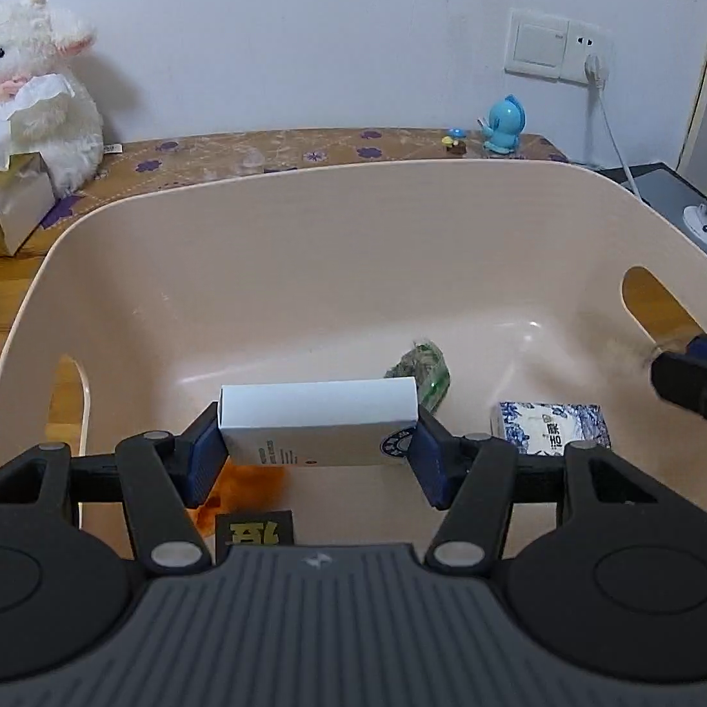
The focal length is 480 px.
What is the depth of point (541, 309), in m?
0.30
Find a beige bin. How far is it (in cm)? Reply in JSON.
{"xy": [383, 240], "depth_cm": 25.5}
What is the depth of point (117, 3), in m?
0.44
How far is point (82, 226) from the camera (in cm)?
19.3
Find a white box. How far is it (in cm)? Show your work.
Pixel: (317, 424)
Endpoints: (220, 429), (416, 420)
Span in the image = √((416 − 220)² + (429 − 420)²) = 196 px
Physical span ≈ 5.4 cm
Depth = focal length × physical span / span in the image = 480 × 5.4 / 196 = 13.2 cm
